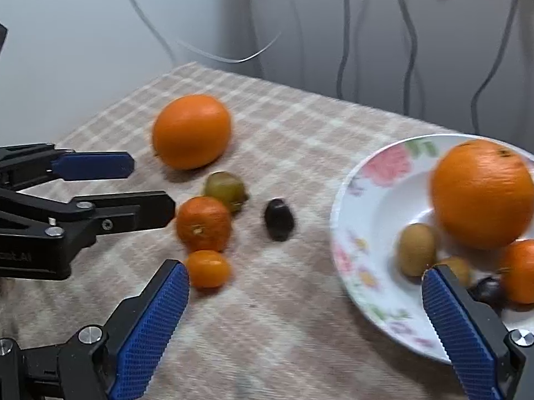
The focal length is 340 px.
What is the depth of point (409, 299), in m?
0.174
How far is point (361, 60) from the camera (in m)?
0.532
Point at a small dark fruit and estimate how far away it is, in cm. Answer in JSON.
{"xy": [277, 214], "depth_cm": 22.6}
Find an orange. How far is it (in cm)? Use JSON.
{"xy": [482, 189], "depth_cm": 17.1}
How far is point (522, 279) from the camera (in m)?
0.150
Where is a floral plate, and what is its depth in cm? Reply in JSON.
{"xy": [384, 194], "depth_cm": 22.7}
